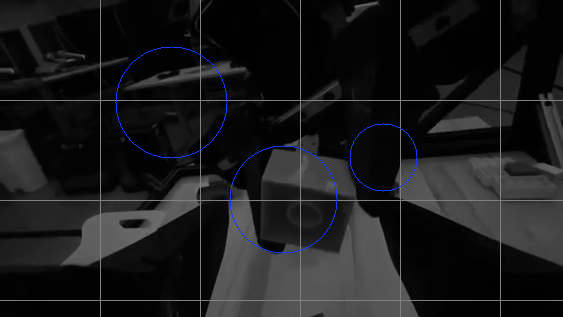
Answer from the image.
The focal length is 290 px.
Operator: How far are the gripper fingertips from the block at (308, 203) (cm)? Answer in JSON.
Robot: {"estimate_cm": 1.5}
